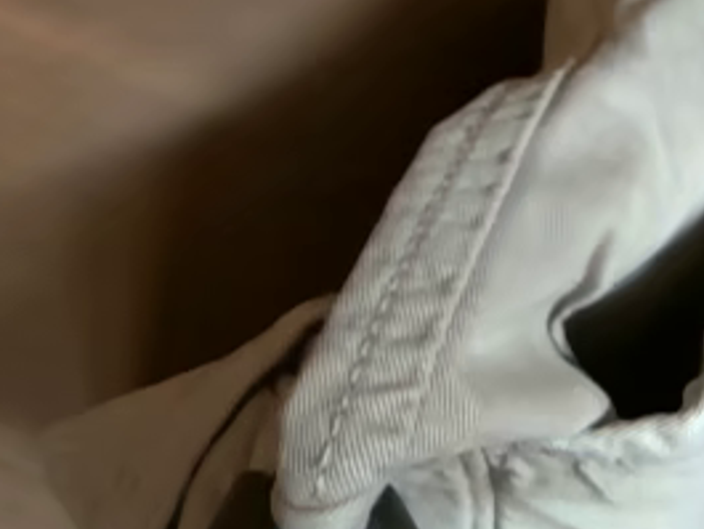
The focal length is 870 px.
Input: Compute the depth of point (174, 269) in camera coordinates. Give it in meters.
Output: 0.263
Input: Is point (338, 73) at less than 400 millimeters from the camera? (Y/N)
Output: Y
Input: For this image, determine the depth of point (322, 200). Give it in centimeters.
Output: 28.0
